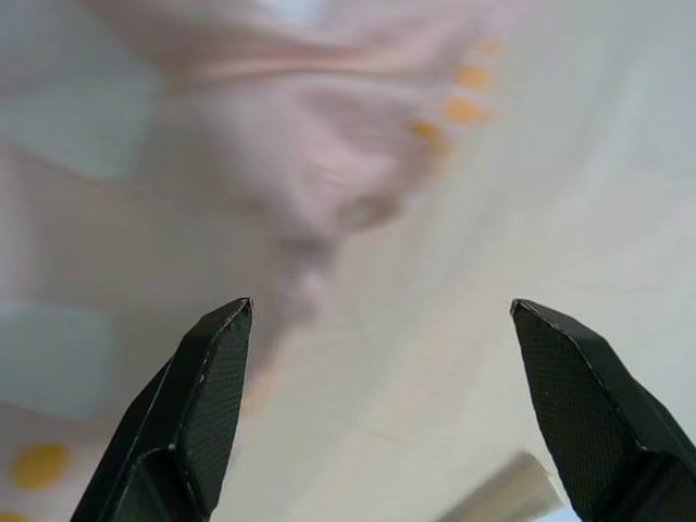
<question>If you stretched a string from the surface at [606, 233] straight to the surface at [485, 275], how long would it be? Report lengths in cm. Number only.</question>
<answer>8.9</answer>
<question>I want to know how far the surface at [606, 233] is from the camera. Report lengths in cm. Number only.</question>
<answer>27.6</answer>
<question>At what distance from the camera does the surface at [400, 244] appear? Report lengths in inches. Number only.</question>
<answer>9.5</answer>
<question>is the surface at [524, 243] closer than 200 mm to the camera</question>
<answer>nope</answer>
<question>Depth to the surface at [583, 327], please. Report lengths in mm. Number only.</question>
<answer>89</answer>
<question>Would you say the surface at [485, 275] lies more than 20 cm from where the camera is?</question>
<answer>yep</answer>
